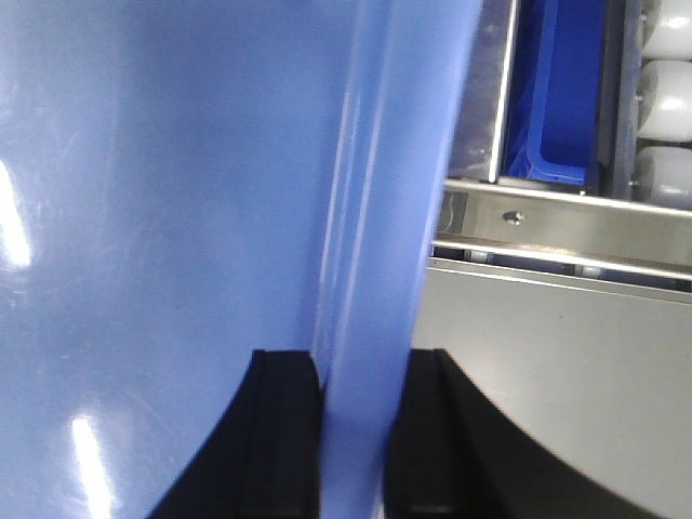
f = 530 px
Of the point at (9, 84) and the point at (457, 372), the one sitting further away is the point at (9, 84).
Subtracting the depth of the point at (317, 208) from that of the point at (475, 138) gives 5 centimetres.
From where the picture was taken, the point at (298, 347) is about 18 centimetres away.
A straight line from the point at (317, 208) to the point at (167, 275) would be 6 centimetres long.
By my estimate, the point at (371, 28) is 17 centimetres from the camera.
In this image, the depth of the point at (167, 275) is roughly 18 centimetres.
